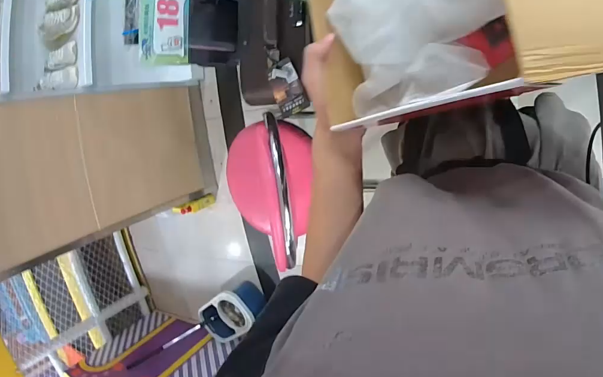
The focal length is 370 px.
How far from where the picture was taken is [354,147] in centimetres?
41.4

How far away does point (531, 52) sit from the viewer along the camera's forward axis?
0.648 feet

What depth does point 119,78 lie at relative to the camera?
163.8cm

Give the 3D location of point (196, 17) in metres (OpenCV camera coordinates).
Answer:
(-0.311, -0.435, 0.898)

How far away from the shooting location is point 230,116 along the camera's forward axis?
6.765 feet

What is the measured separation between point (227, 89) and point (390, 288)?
6.388ft

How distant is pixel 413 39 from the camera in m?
0.33

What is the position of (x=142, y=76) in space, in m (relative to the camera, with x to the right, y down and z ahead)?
(-0.824, -0.499, 1.665)

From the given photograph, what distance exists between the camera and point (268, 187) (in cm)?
87.2

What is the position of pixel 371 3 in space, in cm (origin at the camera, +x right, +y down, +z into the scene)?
(6.1, -18.1, 32.7)

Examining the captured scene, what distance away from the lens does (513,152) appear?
39.5cm

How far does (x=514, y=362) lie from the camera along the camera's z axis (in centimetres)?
15.5

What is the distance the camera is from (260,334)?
29.5 centimetres
